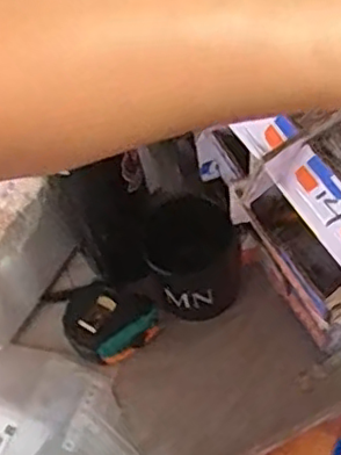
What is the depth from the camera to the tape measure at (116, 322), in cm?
65.0
